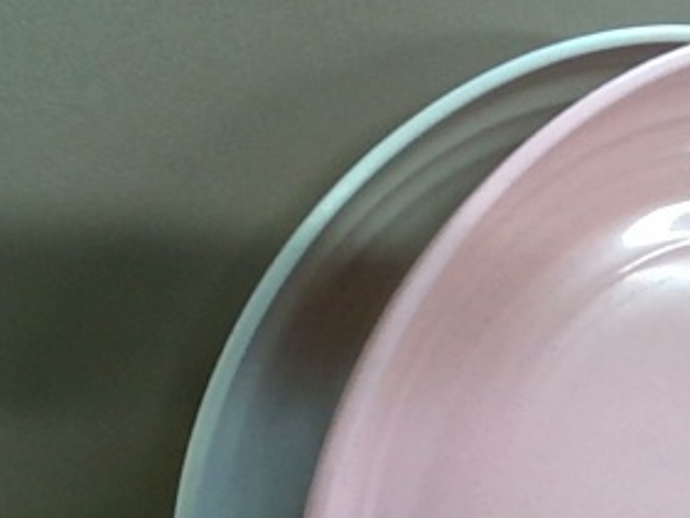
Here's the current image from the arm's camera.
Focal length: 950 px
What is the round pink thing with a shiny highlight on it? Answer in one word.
Plate
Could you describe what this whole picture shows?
Two round, glossy dishes overlap on the right side of the view, a pink one in front of a pale blue one. They sit against a plain grey-brown surface with a dark shadow on the left.
what depth is the point at (266, 381) at
Tell me briefly.
184 mm or so.
Not the pixel distance, the real one: how far is point (538, 62) from the point at (266, 381)? Tell me briefly.
Looks like 82 mm.
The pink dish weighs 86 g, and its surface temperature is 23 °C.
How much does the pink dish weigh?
The pink dish weighs 86 g.
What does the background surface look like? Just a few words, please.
Plain, dull grey-brown surface
Need depth of point (263, 207) from the camera. Answer in a sentence.
The depth is 185 mm.
